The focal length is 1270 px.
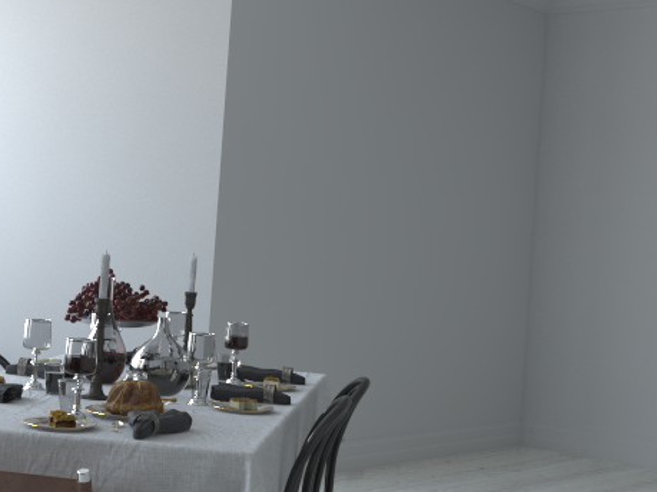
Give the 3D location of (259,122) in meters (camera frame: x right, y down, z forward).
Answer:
(-0.38, -0.68, 6.93)

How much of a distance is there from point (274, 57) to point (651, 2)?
126 inches

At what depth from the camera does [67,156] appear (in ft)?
21.4

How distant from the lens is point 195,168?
6.67 m

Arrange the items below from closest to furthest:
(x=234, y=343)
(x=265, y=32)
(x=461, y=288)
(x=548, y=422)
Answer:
(x=234, y=343), (x=265, y=32), (x=461, y=288), (x=548, y=422)

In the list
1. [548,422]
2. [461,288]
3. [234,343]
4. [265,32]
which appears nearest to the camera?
[234,343]

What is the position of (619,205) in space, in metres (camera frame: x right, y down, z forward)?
(2.02, -0.29, 8.98)

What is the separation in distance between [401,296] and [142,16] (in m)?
2.58

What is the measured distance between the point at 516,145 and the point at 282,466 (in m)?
5.89

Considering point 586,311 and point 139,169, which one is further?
point 586,311

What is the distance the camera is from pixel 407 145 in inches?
317

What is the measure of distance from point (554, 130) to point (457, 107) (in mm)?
1137

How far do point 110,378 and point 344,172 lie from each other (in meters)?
3.63

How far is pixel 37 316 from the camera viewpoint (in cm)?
648

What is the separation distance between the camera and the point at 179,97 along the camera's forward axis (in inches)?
262

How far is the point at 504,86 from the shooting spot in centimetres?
896

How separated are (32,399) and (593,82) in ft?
20.9

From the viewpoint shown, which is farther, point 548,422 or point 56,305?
point 548,422

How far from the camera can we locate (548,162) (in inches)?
367

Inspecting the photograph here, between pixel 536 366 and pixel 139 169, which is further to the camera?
pixel 536 366

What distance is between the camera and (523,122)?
30.1 feet

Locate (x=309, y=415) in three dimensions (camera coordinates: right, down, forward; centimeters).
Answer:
(-6, 57, 432)

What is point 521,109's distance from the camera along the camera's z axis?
916 centimetres
